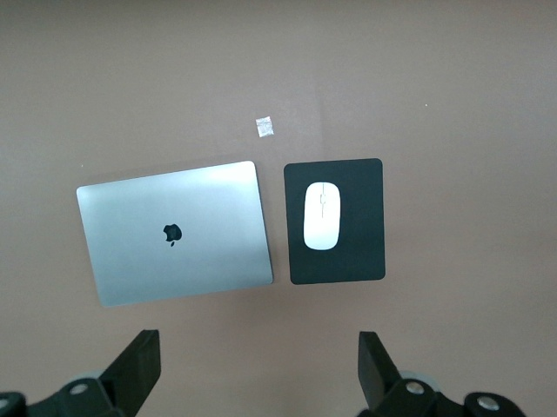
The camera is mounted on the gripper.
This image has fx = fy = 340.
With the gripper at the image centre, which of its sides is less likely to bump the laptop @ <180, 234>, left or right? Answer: right
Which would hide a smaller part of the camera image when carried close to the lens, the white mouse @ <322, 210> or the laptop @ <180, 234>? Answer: the white mouse
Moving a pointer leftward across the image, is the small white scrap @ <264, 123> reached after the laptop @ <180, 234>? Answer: no
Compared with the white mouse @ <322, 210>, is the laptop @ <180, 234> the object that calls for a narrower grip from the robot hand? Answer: no
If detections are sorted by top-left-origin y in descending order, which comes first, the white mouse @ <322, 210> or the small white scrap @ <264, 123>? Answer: the white mouse
